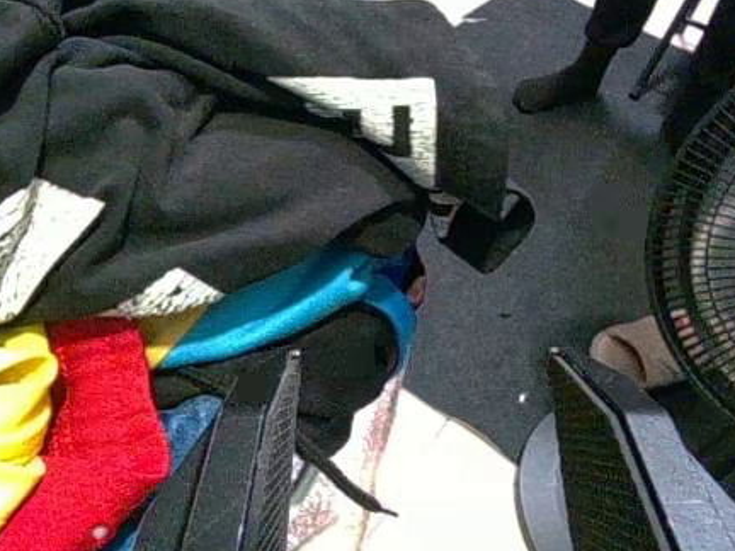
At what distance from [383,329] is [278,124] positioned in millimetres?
106

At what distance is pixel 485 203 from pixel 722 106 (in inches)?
15.16

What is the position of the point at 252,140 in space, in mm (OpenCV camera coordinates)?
(-42, -49, 251)

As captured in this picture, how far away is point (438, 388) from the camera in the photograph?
0.921 m

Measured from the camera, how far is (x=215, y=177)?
236 mm

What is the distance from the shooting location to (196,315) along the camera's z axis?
249 millimetres

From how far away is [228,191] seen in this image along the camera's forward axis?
0.236 m

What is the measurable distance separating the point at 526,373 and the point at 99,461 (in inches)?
31.64

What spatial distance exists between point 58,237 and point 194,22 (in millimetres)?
92

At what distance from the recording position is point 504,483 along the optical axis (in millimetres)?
854

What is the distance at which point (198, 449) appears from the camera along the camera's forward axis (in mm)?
83

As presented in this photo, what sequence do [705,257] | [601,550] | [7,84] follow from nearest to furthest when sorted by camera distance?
[601,550]
[7,84]
[705,257]

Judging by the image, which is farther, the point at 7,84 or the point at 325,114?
the point at 325,114

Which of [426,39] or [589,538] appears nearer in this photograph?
[589,538]

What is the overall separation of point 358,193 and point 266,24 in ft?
0.229

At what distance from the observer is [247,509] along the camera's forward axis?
0.240 feet

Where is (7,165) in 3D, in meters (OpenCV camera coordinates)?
(-0.114, -0.035, 0.213)

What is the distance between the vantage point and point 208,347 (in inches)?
10.02

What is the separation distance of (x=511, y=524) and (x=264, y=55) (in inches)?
28.38

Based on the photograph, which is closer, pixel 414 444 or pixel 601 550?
pixel 601 550

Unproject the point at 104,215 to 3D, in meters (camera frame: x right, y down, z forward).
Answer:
(-0.087, -0.020, 0.223)

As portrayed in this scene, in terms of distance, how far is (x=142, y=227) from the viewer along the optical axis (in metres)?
0.229

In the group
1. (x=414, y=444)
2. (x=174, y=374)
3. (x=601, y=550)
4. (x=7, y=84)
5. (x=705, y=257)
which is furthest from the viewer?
(x=414, y=444)
